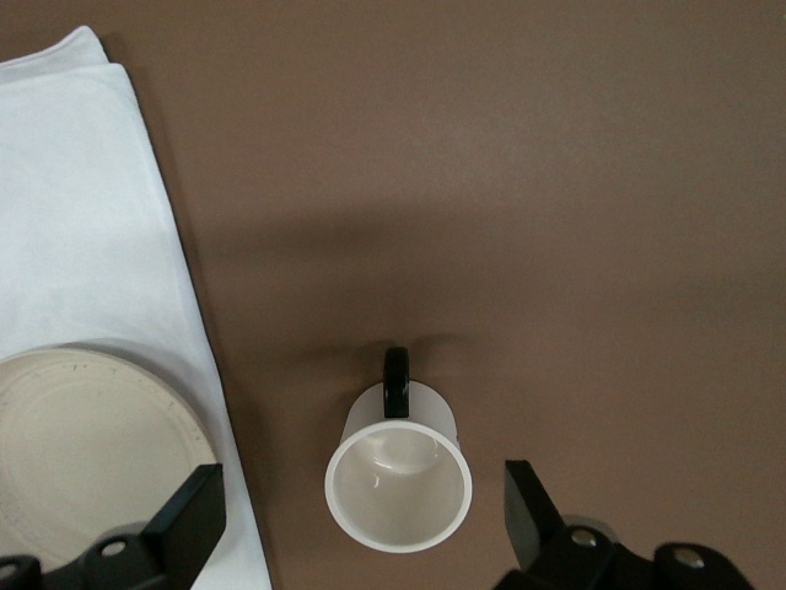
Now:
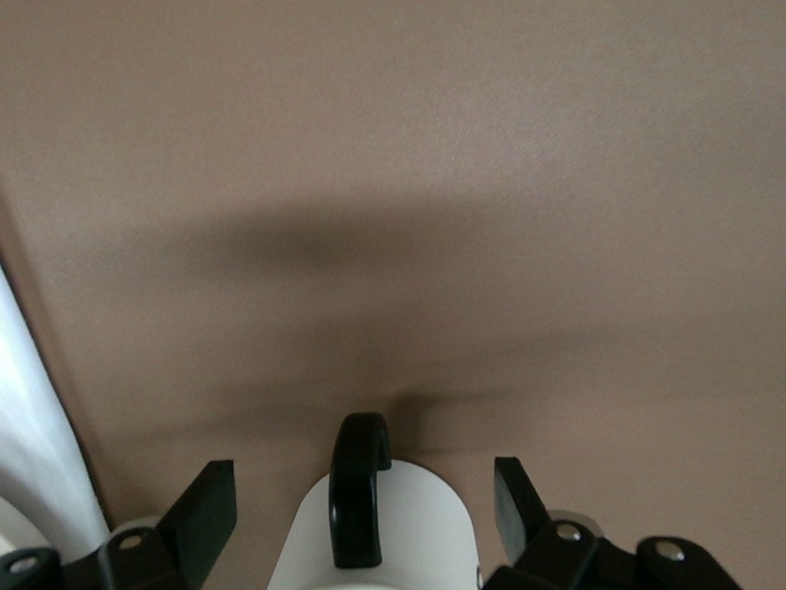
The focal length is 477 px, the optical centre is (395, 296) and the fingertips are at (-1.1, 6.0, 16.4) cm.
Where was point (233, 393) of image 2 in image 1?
[310, 334]
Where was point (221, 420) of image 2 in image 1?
[301, 351]
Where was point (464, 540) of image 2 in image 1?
[450, 423]
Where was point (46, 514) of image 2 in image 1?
[196, 405]
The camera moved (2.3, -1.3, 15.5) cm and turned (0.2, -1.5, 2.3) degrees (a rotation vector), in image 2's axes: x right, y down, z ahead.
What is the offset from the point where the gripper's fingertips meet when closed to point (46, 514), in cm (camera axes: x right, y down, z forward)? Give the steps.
In image 1: (196, 405)
Lens distortion: small
Corrected for the turn = (196, 405) rotated by (-0.2, 1.5, -2.3) degrees = (215, 413)
Parallax in x = 215 − 46 = 169 px
Pixels from centre = 215 − 395 = -180 px
Depth = (focal length × move right − pixels from centre × move ahead) ÷ parallax = (477 × 2.3 − (-180) × 15.5) ÷ 169 = (1097.1 − (-2790)) ÷ 169 = 3887.1 ÷ 169 = 23.0 cm
Right of the camera ≈ -17.1 cm
Down from the camera ≈ 10.6 cm
Offset = (right, down, depth) − fingertips = (-17.1, 10.6, 23.0) − (-1.1, 6.0, 16.4) = (-16.0, 4.6, 6.6) cm
Between the fingers? no
